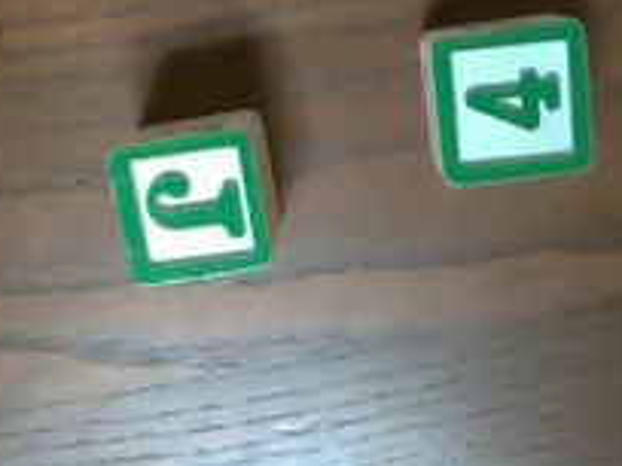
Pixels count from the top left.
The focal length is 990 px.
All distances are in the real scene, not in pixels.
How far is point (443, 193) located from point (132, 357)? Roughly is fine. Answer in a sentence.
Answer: I'd say 9 cm.
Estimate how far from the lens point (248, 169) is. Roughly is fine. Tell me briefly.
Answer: Around 20 cm.
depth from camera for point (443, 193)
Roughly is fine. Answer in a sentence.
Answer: That's 23 cm.
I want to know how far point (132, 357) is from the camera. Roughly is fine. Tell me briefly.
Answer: Estimated at 24 cm.
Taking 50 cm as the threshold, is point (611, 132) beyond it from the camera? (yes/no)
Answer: no
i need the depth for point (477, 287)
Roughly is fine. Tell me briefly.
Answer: 24 cm.
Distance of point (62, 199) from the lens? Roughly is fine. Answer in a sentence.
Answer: I'd estimate 24 cm.
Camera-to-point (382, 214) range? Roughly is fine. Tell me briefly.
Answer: Roughly 23 cm from the viewpoint.
